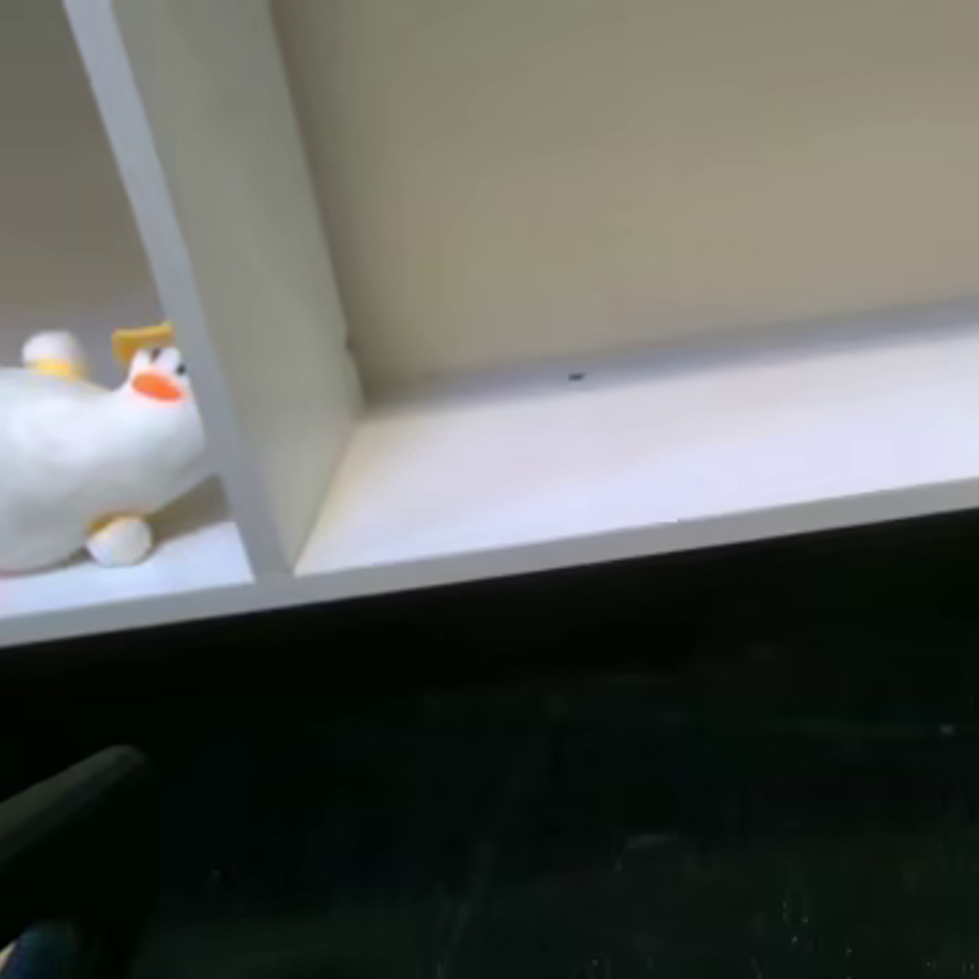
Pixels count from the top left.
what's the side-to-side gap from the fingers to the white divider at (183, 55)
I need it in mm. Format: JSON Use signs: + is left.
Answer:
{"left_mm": 138}
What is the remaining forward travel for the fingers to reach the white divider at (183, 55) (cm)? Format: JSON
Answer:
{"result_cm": 25.2}
